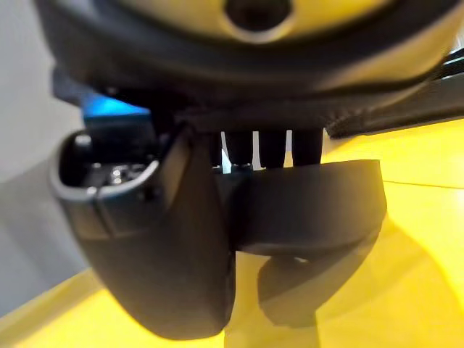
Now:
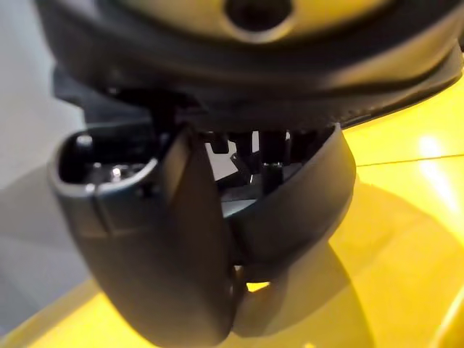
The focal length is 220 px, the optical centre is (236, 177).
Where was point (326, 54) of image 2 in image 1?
on the gripper
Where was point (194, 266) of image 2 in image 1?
on the gripper
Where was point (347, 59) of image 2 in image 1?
on the gripper
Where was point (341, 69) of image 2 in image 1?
on the gripper
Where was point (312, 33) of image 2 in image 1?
on the gripper
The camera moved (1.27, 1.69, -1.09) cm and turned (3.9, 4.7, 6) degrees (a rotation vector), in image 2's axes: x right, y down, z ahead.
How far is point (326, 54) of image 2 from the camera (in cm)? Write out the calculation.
Same point in image 1: it moves with the camera, so can't triangulate
Depth ≈ 4.2 cm
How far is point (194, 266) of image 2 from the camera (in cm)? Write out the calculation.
Same point in image 1: it moves with the camera, so can't triangulate
Depth ≈ 5.4 cm
